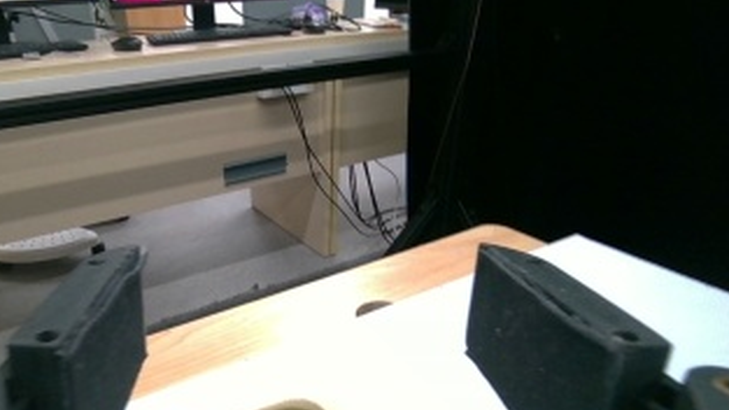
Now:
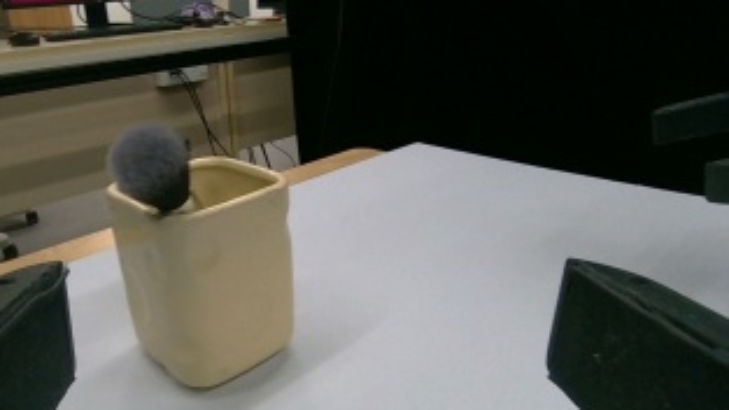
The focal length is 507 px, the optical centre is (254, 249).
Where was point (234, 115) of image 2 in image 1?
[337, 130]
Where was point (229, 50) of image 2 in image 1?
[337, 68]
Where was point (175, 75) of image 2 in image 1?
[278, 90]
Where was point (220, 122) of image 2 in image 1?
[321, 137]
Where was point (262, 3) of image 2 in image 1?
[379, 3]
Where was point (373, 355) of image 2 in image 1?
out of view
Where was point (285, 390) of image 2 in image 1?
out of view
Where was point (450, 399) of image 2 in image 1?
out of view
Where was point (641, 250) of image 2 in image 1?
out of view
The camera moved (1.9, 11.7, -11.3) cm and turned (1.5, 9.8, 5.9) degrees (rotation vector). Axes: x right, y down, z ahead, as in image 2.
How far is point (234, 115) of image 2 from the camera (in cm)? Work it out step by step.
In image 1: (337, 130)
Lens distortion: small
Corrected for the turn = (337, 130) rotated by (-1.5, -9.8, -5.9) degrees = (238, 142)
Parallax in y = 142 - 115 = 27 px
Pixels from centre = 142 - 249 = -107 px
Depth = (focal length · move down - pixels from centre · move ahead) / parallax = (507 · 11.7 - (-107) · (-11.3)) / 27 = (5931.9 - 1209.1) / 27 = 4722.8 / 27 = 174.9 cm
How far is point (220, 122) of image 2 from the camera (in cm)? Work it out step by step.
In image 1: (321, 137)
Lens distortion: small
Corrected for the turn = (321, 137) rotated by (-1.5, -9.8, -5.9) degrees = (223, 150)
Parallax in y = 150 - 122 = 28 px
Pixels from centre = 150 - 249 = -99 px
Depth = (focal length · move down - pixels from centre · move ahead) / parallax = (507 · 11.7 - (-99) · (-11.3)) / 28 = (5931.9 - 1118.7) / 28 = 4813.2 / 28 = 171.9 cm
